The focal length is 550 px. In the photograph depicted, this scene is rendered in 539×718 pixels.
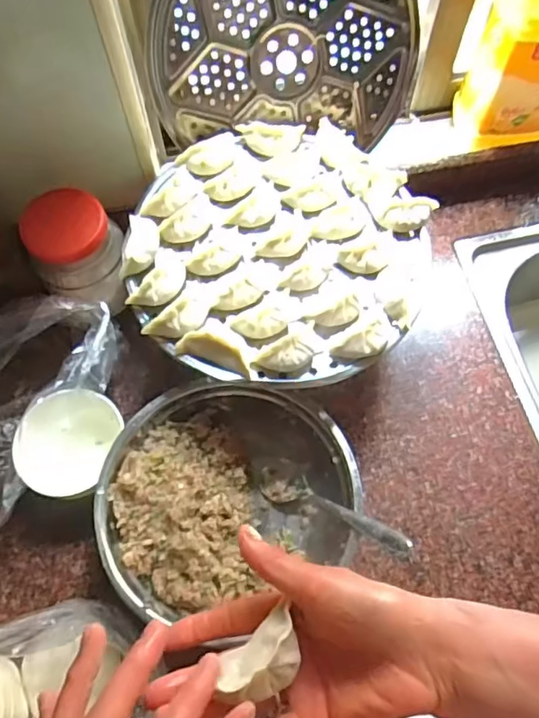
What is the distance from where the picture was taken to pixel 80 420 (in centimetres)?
57.7

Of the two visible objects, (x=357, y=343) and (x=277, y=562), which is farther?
(x=357, y=343)

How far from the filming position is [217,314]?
0.538 meters

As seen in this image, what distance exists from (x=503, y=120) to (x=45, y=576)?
722 millimetres

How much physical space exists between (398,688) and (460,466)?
13.41 inches

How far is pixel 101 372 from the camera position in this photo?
566mm

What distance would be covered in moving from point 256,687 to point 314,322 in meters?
0.313

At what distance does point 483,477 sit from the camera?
1.936 ft

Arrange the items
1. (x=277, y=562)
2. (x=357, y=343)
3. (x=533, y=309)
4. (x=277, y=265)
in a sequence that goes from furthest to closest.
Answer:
(x=533, y=309) > (x=277, y=265) > (x=357, y=343) > (x=277, y=562)

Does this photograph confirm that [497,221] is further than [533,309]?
No

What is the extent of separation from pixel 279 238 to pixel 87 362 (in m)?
0.231

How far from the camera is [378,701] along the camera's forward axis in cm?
29.0

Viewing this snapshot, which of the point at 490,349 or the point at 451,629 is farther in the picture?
the point at 490,349

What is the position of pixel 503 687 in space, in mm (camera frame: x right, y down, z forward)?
(119, 168, 283)

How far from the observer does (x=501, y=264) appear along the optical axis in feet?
2.333

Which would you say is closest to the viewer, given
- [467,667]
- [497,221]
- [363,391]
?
[467,667]

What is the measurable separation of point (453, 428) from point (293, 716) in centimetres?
37.7

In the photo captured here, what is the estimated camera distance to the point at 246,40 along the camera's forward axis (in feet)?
1.940

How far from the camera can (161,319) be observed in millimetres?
512

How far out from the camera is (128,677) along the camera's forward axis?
272mm

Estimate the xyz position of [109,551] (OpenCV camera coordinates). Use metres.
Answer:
(-0.146, 0.176, 0.506)

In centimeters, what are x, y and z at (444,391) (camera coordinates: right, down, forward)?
(19.9, 3.6, 62.9)

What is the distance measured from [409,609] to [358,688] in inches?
2.03
